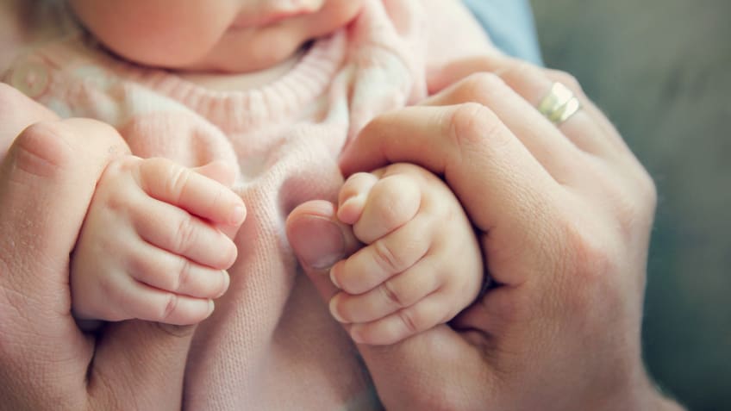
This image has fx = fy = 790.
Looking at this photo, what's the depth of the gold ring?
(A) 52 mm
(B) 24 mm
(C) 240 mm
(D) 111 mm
(C)
